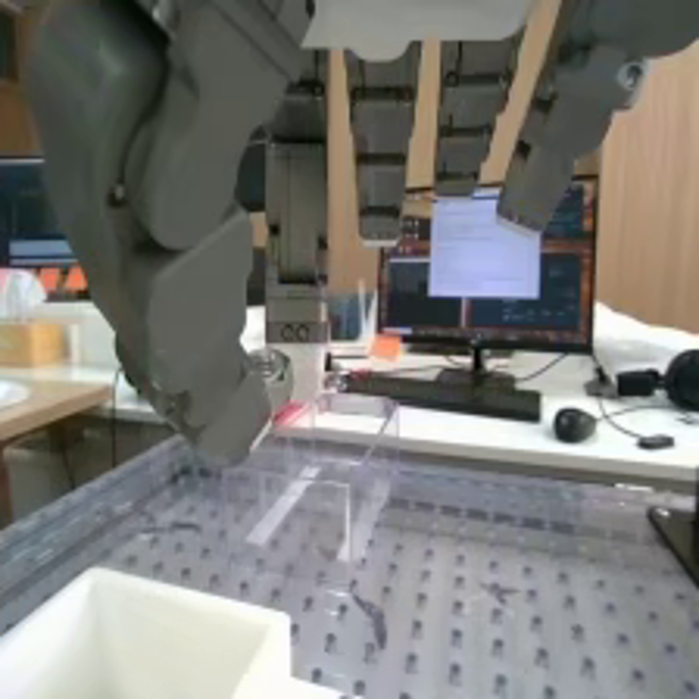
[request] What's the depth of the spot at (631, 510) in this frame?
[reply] 0.395 metres
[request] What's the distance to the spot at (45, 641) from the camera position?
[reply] 0.183 metres
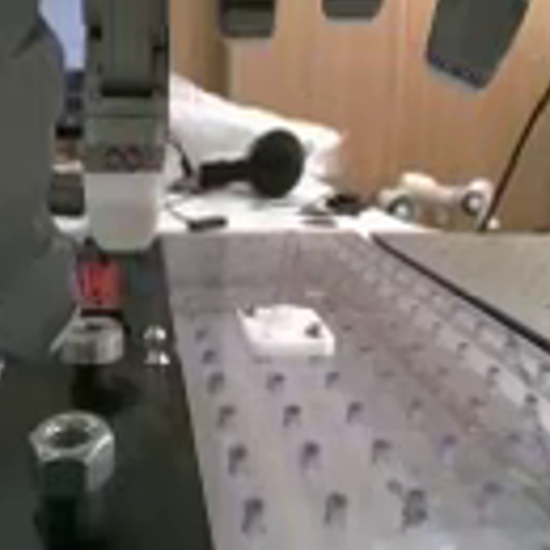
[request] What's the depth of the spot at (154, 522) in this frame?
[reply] 0.147 metres
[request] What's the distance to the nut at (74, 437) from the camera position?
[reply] 0.144 metres
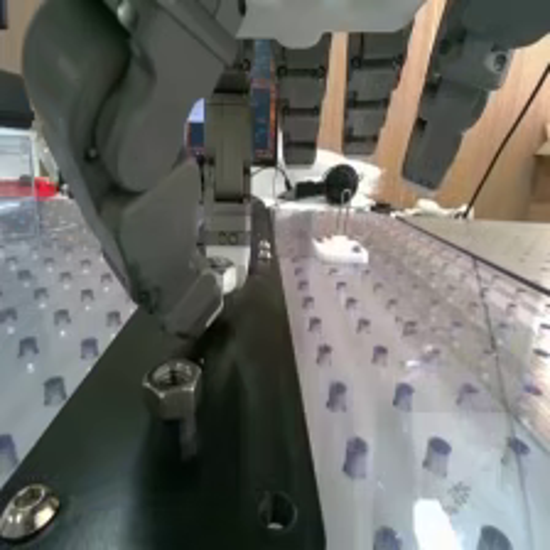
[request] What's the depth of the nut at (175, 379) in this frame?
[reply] 0.084 metres
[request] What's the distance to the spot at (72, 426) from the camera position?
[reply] 0.088 metres
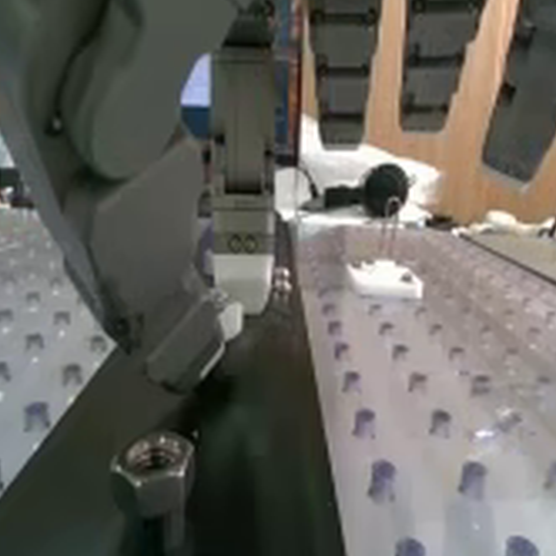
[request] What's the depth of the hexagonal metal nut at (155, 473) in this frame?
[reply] 0.077 metres
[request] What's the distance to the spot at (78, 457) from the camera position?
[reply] 0.107 metres
